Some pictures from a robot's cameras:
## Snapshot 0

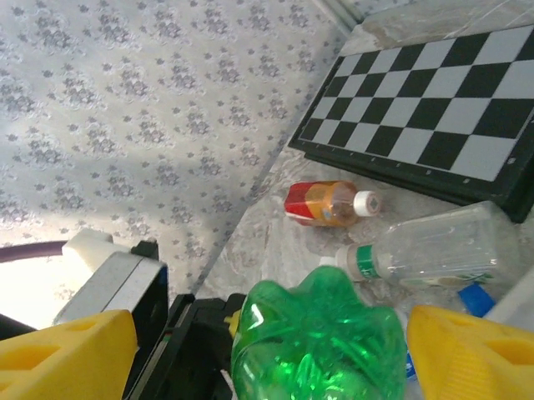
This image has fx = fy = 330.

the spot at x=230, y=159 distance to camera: 67.5 centimeters
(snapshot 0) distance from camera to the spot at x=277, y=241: 54.0 centimeters
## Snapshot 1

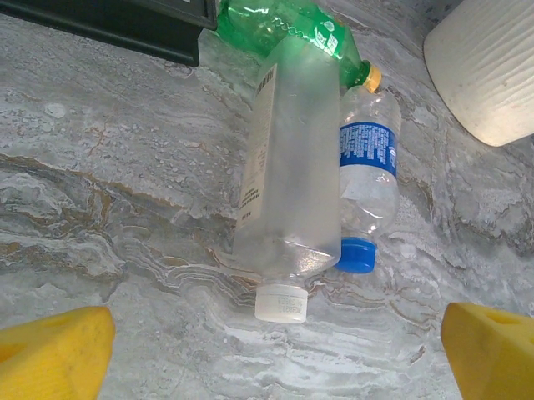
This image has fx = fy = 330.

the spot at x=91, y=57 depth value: 21.7 centimeters
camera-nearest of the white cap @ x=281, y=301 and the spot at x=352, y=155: The white cap @ x=281, y=301
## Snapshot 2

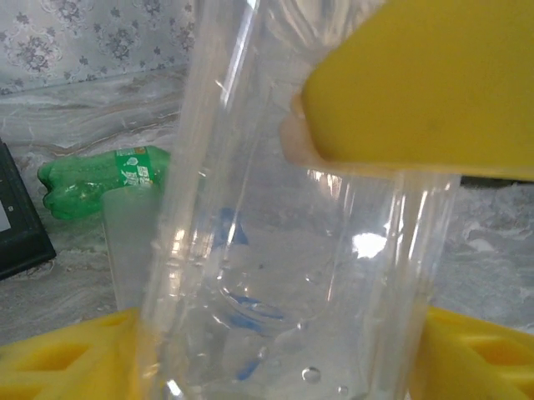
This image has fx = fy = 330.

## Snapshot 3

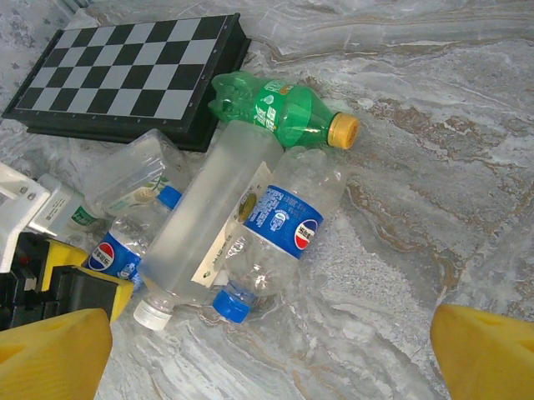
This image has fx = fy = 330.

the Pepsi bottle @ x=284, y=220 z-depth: 25.7 centimeters
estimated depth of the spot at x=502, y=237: 25.2 centimeters
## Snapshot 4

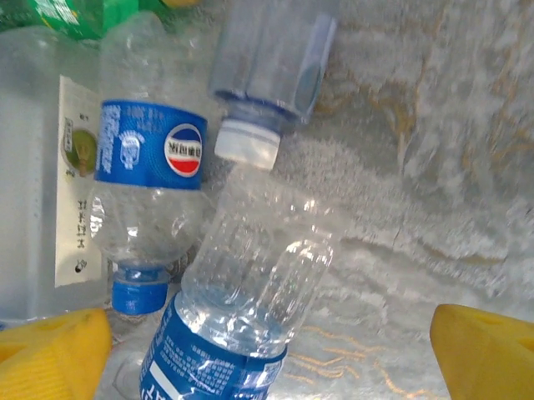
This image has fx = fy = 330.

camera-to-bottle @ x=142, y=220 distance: 16.2 centimeters
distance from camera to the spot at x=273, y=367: 14.4 centimeters
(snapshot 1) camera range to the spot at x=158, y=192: 20.9 centimeters
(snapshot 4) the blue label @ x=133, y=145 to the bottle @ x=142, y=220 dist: 3.7 centimeters
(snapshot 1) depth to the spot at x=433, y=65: 47.3 centimeters
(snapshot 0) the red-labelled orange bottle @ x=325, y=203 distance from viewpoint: 40.2 centimeters
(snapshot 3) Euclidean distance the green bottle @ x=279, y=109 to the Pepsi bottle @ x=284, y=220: 10.9 centimeters
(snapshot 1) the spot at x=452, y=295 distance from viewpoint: 32.7 centimeters
